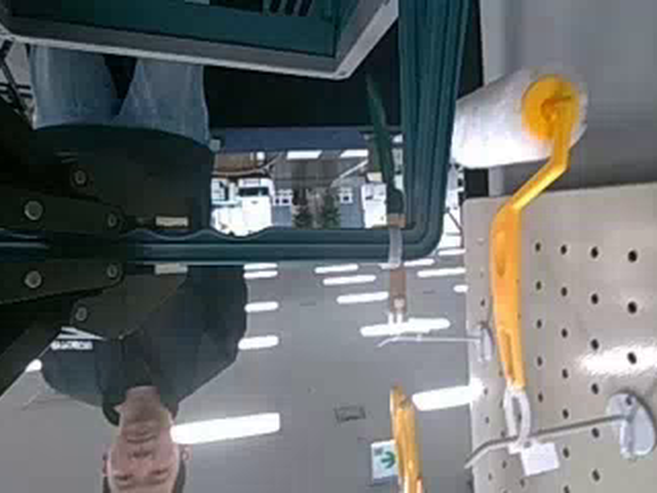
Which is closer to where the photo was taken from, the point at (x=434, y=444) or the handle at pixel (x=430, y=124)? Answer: The handle at pixel (x=430, y=124)
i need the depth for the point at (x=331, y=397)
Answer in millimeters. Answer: 3825 mm
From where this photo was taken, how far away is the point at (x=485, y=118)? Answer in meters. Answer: 0.20 m
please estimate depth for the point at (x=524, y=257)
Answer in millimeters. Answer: 334 mm
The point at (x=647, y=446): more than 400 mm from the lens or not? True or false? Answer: False
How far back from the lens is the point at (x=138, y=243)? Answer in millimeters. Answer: 126 mm
